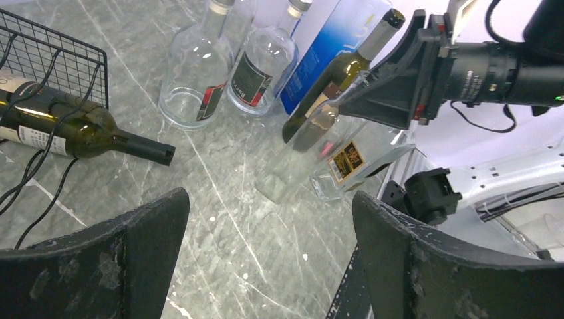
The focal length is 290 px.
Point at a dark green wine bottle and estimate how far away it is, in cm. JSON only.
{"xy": [349, 63], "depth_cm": 43.6}
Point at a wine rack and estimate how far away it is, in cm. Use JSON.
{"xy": [32, 56], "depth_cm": 43.4}
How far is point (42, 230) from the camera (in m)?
0.33
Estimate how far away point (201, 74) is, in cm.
39.5
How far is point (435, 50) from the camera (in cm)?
24.6
